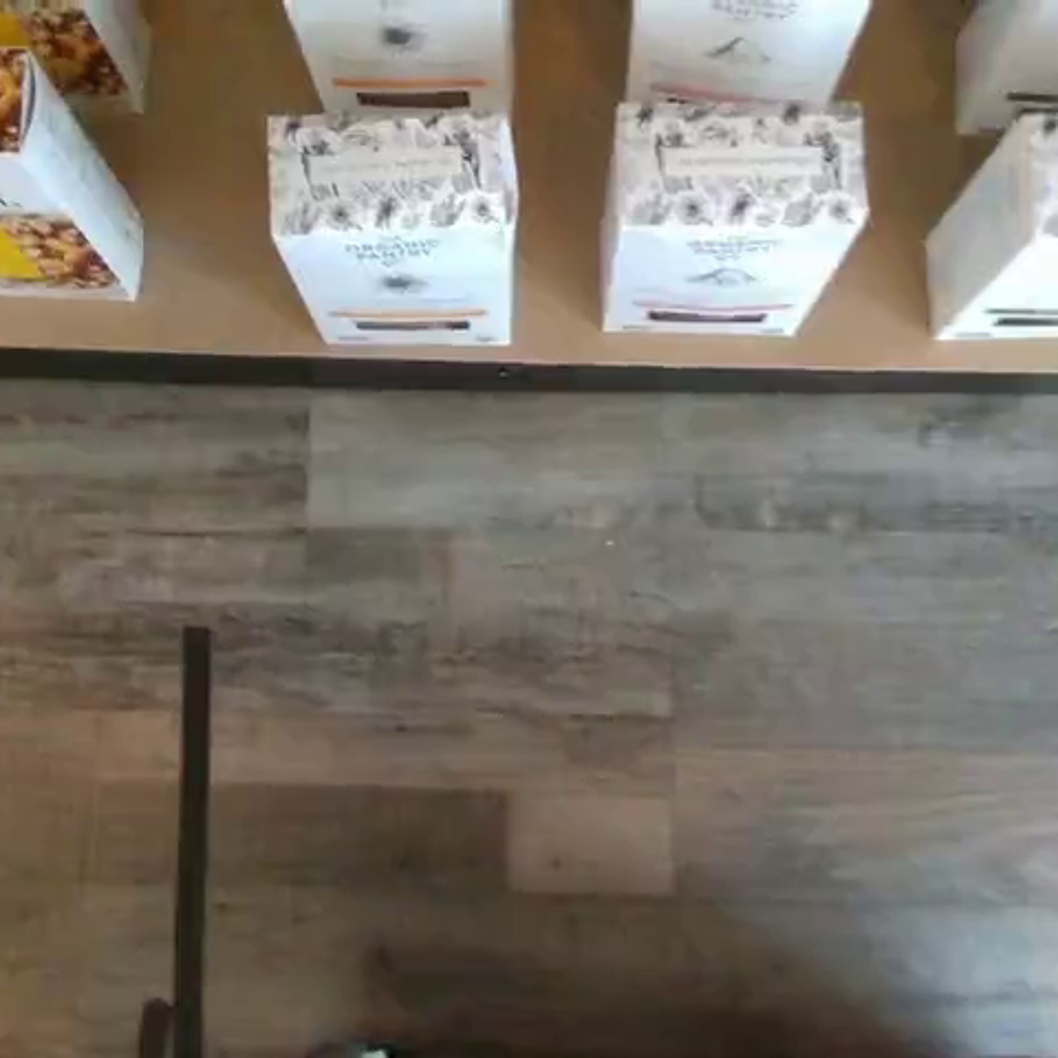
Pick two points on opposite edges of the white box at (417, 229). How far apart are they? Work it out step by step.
True size ~ 12.1 cm
Edges: (274, 234), (514, 226)
Size in the image = sqrt((514 - 274)**2 + (234 - 226)**2) = 240 px
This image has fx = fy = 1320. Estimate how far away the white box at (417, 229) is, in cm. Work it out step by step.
Distance = focal length * true size / size in the image = 1320 * 12.1 / 240 = 66.5 cm
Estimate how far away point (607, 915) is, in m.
0.848
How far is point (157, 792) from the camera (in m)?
0.875
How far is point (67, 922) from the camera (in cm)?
86.4
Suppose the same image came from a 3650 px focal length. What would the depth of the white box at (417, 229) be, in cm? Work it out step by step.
Distance = focal length * true size / size in the image = 3650 * 12.1 / 240 = 184.0 cm
